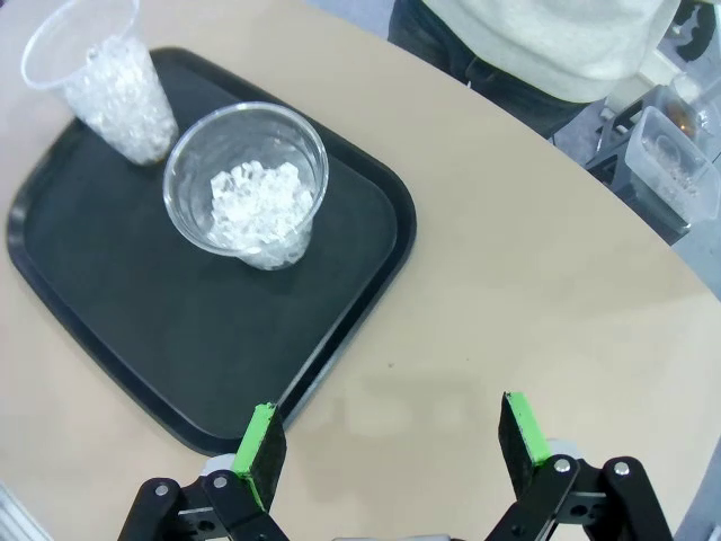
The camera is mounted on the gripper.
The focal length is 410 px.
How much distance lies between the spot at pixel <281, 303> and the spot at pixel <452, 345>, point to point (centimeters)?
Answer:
13.4cm.
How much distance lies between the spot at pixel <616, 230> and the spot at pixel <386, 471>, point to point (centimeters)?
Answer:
30.4cm.
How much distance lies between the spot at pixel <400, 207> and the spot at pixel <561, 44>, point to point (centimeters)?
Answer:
28.4cm.
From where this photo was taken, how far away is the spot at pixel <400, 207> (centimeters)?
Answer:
31.6cm.
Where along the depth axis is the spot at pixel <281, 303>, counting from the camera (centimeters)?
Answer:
30.1cm.
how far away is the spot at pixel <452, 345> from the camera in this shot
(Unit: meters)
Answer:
0.303m.
